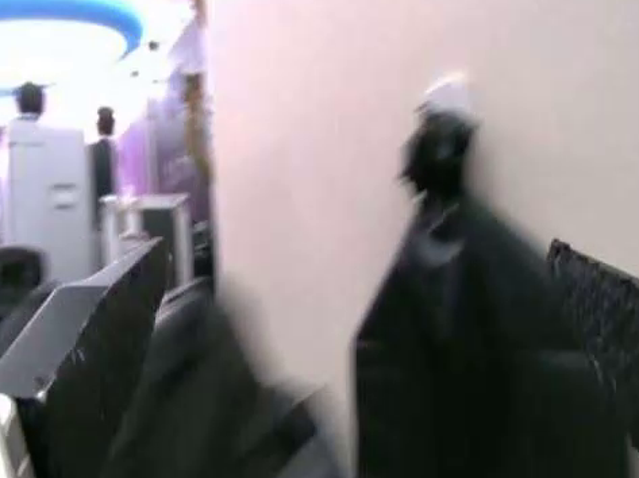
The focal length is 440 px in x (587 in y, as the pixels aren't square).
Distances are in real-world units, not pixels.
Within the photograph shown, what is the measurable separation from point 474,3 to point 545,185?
15.6 centimetres

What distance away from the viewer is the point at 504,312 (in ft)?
1.31

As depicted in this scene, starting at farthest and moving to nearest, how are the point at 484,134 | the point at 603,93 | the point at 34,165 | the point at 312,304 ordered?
the point at 34,165
the point at 312,304
the point at 484,134
the point at 603,93

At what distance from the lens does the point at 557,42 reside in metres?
0.38

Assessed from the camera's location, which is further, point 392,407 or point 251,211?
point 251,211

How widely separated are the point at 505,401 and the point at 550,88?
209mm

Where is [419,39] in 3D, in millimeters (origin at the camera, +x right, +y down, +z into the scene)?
(111, -167, 496)

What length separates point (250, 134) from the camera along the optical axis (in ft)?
2.67

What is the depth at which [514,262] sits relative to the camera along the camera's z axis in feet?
1.30

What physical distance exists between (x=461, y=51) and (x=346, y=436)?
392 millimetres

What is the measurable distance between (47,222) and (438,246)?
1.71m

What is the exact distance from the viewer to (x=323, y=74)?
2.088ft

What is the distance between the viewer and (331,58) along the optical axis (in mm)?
621

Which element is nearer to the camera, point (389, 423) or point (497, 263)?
point (497, 263)

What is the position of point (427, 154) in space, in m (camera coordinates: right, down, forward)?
(0.104, -0.061, 0.429)

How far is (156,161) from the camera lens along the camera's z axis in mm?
2178

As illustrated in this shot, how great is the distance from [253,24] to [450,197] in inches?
19.88

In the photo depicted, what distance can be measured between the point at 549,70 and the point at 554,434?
0.751 feet

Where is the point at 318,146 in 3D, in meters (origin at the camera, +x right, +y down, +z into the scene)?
(-0.003, -0.102, 0.650)

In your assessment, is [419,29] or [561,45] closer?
[561,45]

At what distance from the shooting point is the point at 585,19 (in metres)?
0.36

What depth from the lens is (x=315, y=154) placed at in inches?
25.83

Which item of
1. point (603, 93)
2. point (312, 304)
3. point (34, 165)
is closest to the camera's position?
point (603, 93)
